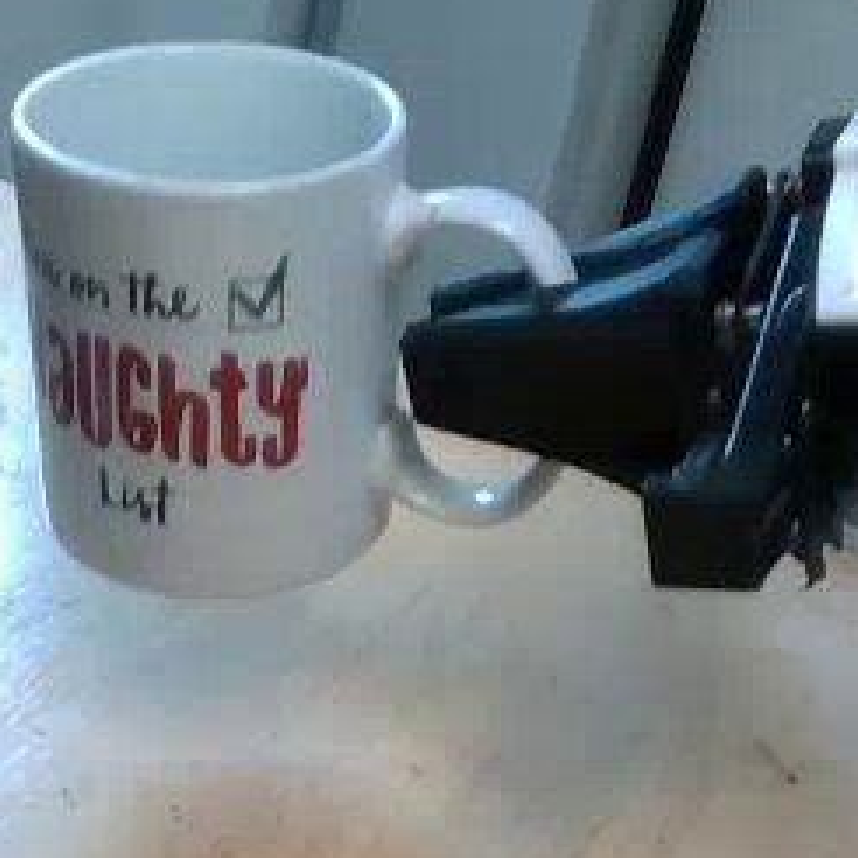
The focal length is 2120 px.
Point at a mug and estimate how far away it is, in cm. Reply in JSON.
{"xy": [229, 225], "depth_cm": 39.8}
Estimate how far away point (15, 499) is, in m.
0.567
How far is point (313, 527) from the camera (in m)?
0.453
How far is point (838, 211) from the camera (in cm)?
38.8
